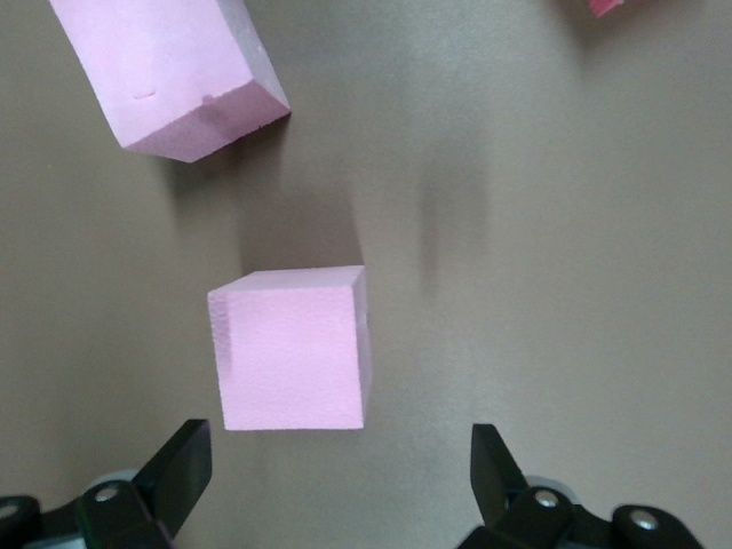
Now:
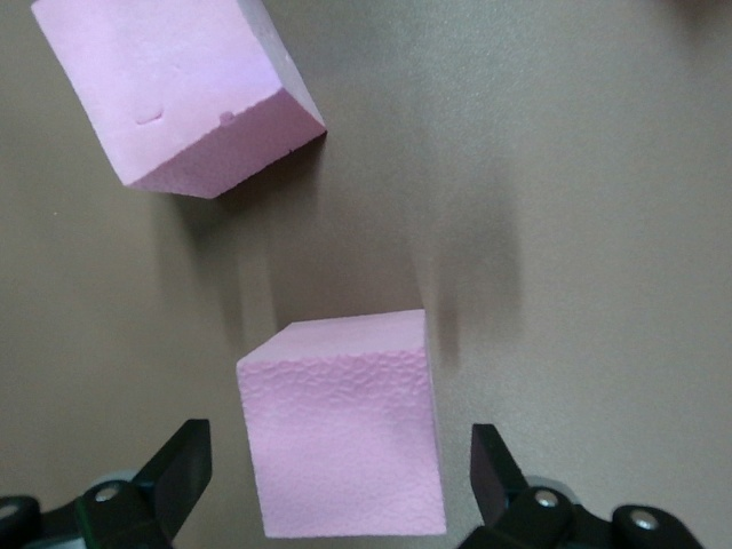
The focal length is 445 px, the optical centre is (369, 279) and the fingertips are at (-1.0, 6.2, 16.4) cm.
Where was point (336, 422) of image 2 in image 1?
[283, 342]
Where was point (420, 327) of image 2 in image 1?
[354, 275]
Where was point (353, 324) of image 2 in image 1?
[303, 273]
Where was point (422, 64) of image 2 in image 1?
[373, 62]
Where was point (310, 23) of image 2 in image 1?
[281, 18]
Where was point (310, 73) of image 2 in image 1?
[279, 61]
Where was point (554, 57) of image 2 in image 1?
[479, 65]
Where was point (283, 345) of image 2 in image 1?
[245, 284]
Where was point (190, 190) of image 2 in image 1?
[173, 154]
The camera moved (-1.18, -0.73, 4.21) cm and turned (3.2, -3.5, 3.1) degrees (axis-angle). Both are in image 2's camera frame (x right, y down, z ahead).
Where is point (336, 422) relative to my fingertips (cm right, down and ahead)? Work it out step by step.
Same point in image 1: (283, 342)
Lens distortion: small
With the camera's turn undone = (283, 342) rotated by (-3.2, 3.5, -3.1) degrees = (314, 371)
Disparity in y = 371 − 422 = -51 px
Pixels from centre = 371 − 279 = 92 px
Depth = (focal length × move down − pixels from centre × move ahead) ÷ disparity = (445 × (-0.73) − 92 × 4.21) ÷ (-51) = (-324.85 − 387.32) ÷ (-51) = -712.17 ÷ (-51) = 14.0 cm
Right of the camera = (x − centre x) × depth ÷ focal length = (336 − 369) × 14.0 ÷ 445 = -1.0 cm
Down from the camera = (y − centre y) × depth ÷ focal length = (422 − 279) × 14.0 ÷ 445 = 4.5 cm
Offset = (right, down, depth) − fingertips = (-1.0, 4.5, 14.0) − (-1.0, 6.2, 16.4) = (0.0, -1.7, -2.4) cm
Between the fingers? no
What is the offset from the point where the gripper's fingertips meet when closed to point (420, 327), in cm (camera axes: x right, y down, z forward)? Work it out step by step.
Same point in image 1: (354, 275)
Lens distortion: small
With the camera's turn undone = (354, 275) rotated by (-3.2, 3.5, -3.1) degrees = (382, 300)
Disparity in x = 382 − 420 = -38 px
Pixels from centre = 382 − 369 = 13 px
Depth = (focal length × move right − pixels from centre × move ahead) ÷ disparity = (445 × (-1.18) − 13 × 4.21) ÷ (-38) = (-525.1 − 54.73) ÷ (-38) = -579.83 ÷ (-38) = 15.3 cm
Right of the camera = (x − centre x) × depth ÷ focal length = (420 − 369) × 15.3 ÷ 445 = 1.8 cm
Down from the camera = (y − centre y) × depth ÷ focal length = (327 − 279) × 15.3 ÷ 445 = 1.7 cm
Offset = (right, down, depth) − fingertips = (1.8, 1.7, 15.3) − (-1.0, 6.2, 16.4) = (2.8, -4.5, -1.1) cm
Between the fingers? no
